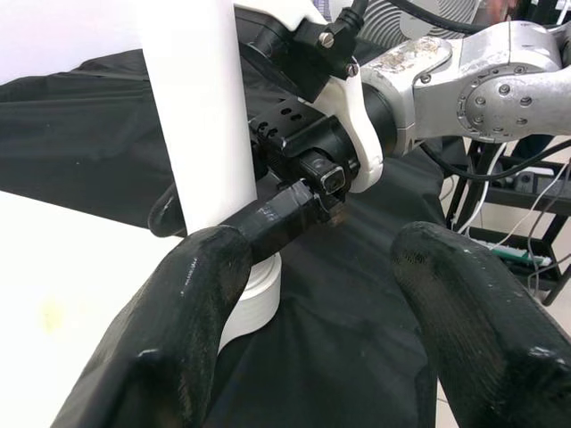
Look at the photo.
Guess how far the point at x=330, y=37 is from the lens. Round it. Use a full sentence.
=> The z-distance from the camera to the point at x=330, y=37 is 14 centimeters.
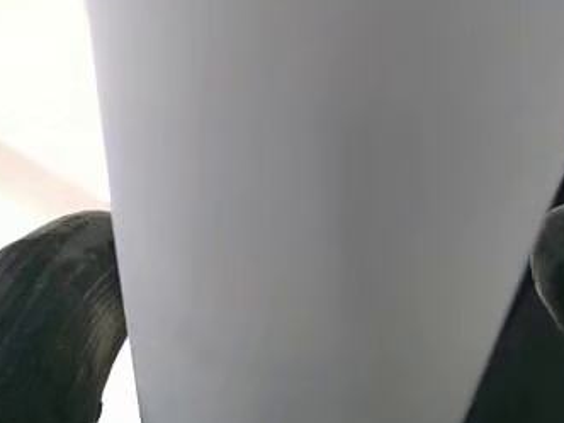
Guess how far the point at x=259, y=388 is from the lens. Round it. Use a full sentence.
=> The z-distance from the camera to the point at x=259, y=388 is 6 centimeters.
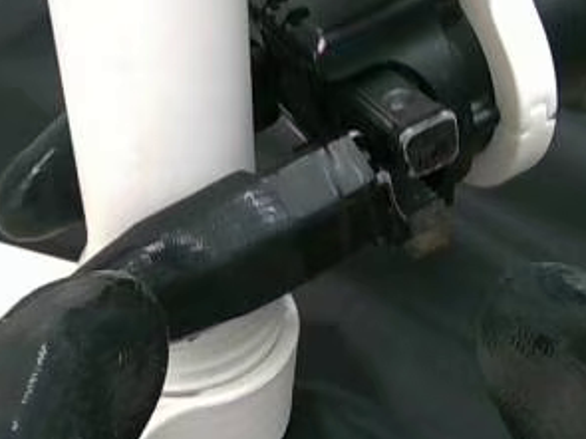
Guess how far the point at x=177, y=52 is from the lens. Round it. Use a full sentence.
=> The z-distance from the camera to the point at x=177, y=52 is 14 centimeters.
